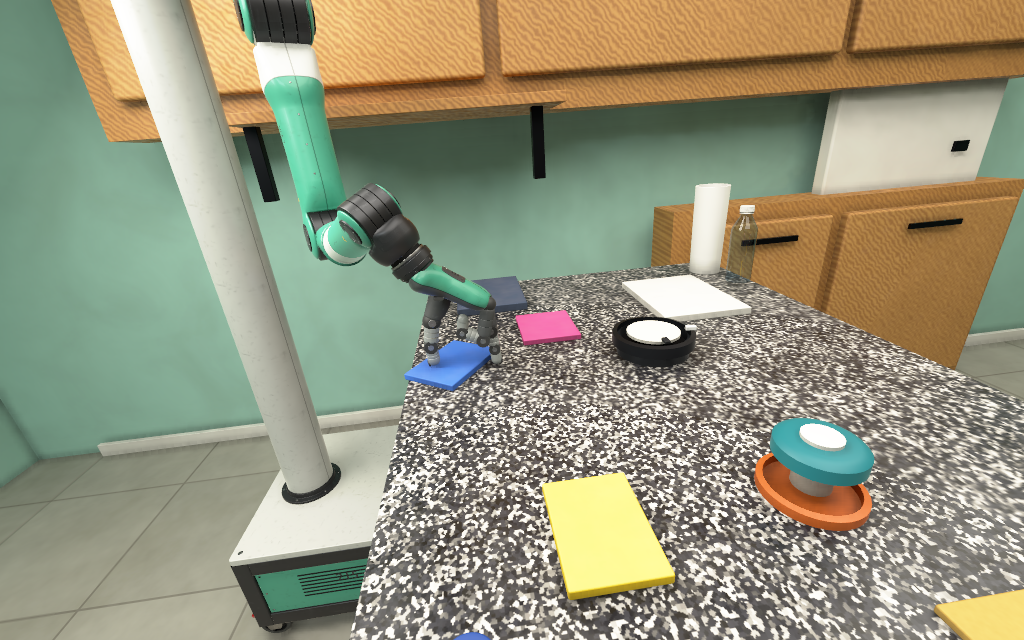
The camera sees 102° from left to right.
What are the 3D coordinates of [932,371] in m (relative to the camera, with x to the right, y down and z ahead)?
(0.608, 0.075, 0.602)

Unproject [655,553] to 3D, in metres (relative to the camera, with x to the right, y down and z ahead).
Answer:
(0.124, 0.202, 0.359)

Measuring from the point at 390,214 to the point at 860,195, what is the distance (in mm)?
1840

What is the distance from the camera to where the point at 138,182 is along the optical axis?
4.987 feet

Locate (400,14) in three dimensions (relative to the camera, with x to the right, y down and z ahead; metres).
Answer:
(-0.319, -0.873, 1.189)

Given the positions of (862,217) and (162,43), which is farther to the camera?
(862,217)

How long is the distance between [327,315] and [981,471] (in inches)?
73.63

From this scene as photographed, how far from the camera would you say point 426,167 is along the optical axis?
1611mm

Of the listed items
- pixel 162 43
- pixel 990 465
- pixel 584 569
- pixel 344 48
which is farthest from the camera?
pixel 344 48

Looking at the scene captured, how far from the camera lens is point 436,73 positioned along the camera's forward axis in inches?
49.32

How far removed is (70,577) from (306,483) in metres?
0.931

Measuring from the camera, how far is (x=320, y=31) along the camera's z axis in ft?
3.880

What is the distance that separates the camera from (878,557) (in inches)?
13.88

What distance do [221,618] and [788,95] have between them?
2.624m

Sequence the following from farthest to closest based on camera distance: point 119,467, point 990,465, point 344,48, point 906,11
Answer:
point 119,467 → point 906,11 → point 344,48 → point 990,465

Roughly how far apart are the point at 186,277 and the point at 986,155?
3464 millimetres

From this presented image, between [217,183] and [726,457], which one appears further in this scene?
[217,183]

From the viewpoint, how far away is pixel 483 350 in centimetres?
74.8

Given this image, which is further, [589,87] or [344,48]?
[589,87]

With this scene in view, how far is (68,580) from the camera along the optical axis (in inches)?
51.18

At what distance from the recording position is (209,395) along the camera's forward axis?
1.861 meters

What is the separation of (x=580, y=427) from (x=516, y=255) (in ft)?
4.289

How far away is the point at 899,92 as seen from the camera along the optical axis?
1.540 metres
